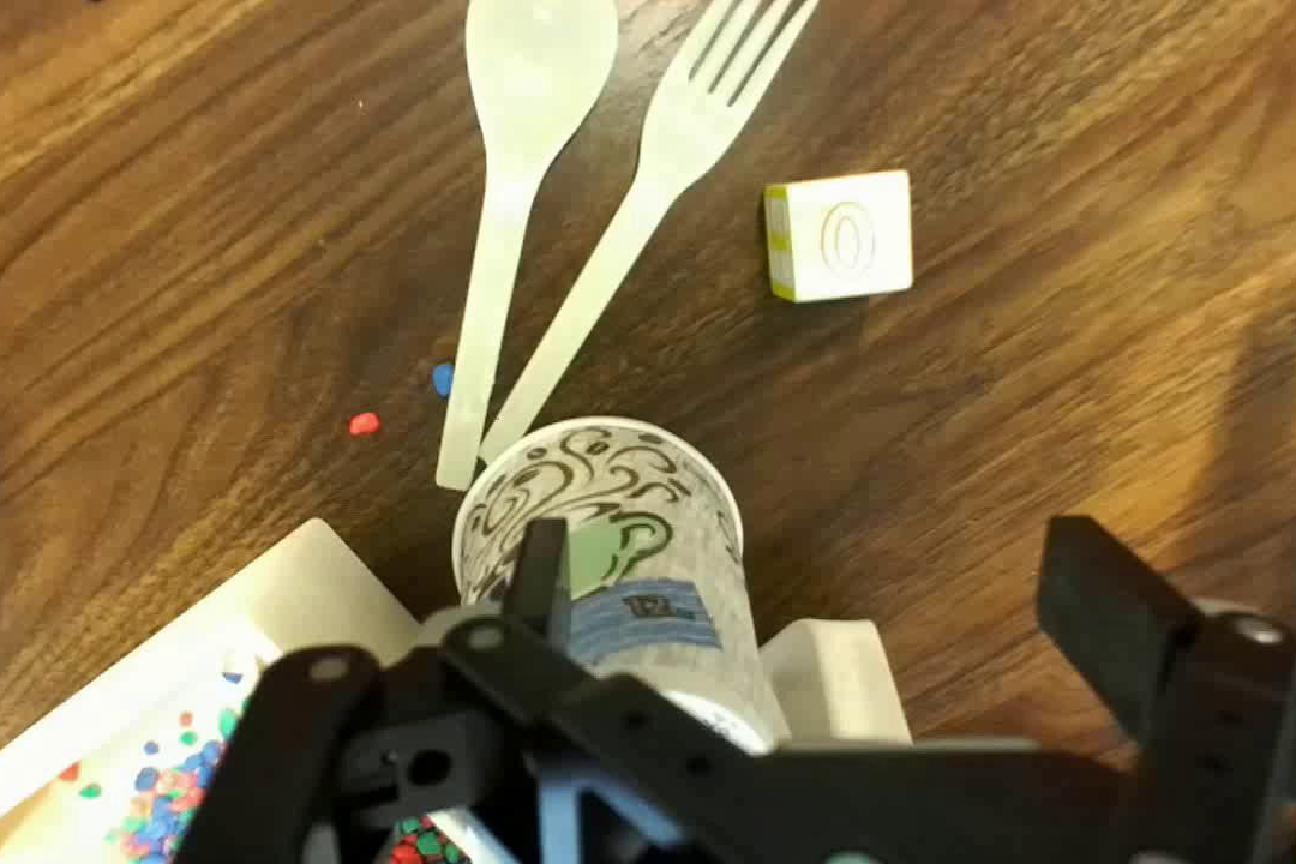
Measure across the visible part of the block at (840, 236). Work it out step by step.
Real size: about 2.9 cm
Endpoints: (834, 177), (847, 298)
Size in pixels = sqrt((847 - 834)^2 + (298 - 177)^2) = 122 px
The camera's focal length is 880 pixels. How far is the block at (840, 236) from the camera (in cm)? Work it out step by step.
Depth = focal length * real size / size in pixels = 880 * 2.9 / 122 = 20.9 cm
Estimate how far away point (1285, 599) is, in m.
0.293
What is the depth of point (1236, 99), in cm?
24.0
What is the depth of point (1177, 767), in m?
0.084
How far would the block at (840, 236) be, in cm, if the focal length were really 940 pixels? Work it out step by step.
Depth = focal length * real size / size in pixels = 940 * 2.9 / 122 = 22.3 cm
